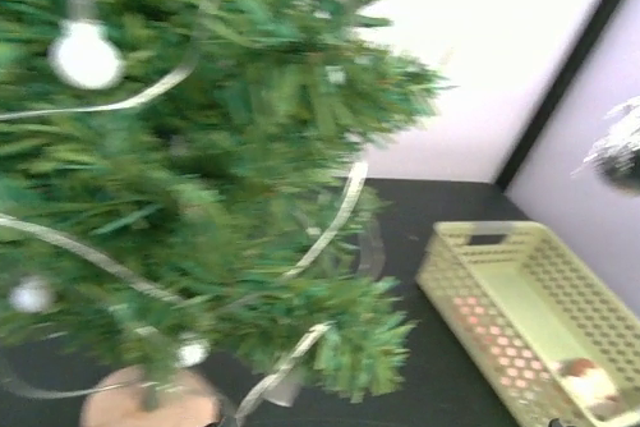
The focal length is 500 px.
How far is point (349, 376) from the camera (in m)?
0.247
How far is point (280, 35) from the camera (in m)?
0.146
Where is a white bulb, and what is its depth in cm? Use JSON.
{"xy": [87, 63], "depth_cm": 14.3}
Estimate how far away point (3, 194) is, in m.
0.159
